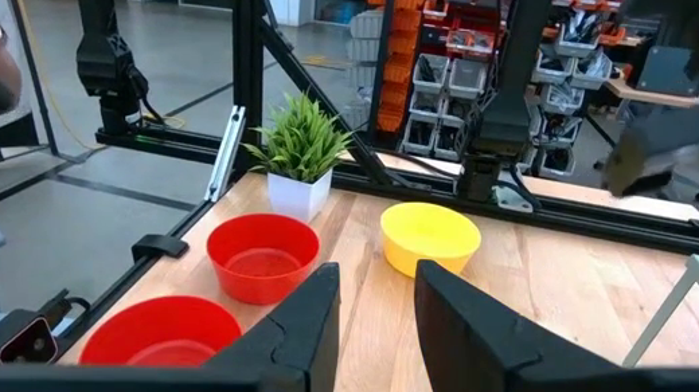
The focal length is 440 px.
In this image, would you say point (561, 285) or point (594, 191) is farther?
point (594, 191)

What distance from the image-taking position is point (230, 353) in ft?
0.20

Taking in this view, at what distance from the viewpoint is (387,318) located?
0.44 m

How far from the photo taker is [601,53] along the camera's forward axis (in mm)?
1942

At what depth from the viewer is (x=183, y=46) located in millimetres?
4300

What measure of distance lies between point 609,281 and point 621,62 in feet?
6.53

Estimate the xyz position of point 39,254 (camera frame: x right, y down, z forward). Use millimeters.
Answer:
(-1189, 224, 1609)

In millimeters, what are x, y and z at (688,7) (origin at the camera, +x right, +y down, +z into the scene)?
(183, -102, 243)

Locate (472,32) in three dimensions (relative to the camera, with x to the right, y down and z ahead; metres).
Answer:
(0.568, -0.757, 2.052)

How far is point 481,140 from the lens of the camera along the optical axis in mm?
599

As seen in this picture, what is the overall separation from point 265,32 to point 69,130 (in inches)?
97.71

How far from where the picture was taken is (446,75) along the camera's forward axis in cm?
210.1

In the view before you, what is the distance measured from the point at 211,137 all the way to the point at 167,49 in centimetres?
393.0

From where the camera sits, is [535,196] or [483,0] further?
[483,0]

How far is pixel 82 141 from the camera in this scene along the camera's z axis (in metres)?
2.47

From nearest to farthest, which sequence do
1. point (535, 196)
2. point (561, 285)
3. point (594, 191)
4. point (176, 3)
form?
point (561, 285)
point (535, 196)
point (594, 191)
point (176, 3)

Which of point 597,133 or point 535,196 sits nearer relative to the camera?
point 535,196

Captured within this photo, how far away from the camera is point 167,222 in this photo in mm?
1882

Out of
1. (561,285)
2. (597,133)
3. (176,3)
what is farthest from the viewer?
(176,3)

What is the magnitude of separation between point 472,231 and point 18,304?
1.55 meters

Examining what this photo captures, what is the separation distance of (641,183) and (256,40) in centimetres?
50.5

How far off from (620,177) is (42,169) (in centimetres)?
260.9

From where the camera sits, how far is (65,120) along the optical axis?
2.54m
